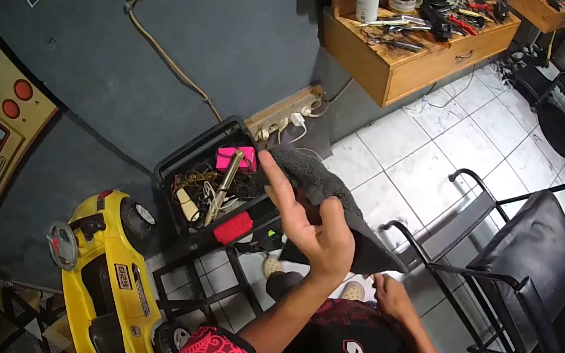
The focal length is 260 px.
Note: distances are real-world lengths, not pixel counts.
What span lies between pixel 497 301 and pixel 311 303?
2.567 ft

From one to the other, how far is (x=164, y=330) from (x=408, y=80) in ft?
3.346

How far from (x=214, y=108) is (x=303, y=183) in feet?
2.034

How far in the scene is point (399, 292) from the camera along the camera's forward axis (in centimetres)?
41.3

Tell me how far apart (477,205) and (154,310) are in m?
1.404

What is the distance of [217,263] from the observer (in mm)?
1392

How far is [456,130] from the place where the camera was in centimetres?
136.7

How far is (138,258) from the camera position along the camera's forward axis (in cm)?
72.9

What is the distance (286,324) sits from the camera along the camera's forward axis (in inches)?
11.23

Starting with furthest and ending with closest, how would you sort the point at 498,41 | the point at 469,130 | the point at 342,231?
the point at 469,130, the point at 498,41, the point at 342,231

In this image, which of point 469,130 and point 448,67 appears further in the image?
point 469,130

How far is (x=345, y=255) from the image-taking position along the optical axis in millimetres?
232

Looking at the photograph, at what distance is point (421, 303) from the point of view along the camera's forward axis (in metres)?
1.066

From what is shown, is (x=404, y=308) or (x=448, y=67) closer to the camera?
(x=404, y=308)

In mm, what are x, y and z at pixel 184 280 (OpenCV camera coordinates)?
(-604, 610, 1384)

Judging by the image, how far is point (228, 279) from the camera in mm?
1332

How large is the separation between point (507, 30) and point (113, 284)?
1.578 meters

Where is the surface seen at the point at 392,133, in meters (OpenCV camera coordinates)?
(0.666, -0.267, 1.463)

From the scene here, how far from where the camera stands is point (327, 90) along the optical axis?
1023 mm

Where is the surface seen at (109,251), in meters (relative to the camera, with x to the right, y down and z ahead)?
(-0.529, 0.220, 0.627)

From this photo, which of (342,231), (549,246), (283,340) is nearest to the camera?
(342,231)

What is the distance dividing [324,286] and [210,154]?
74.3 cm
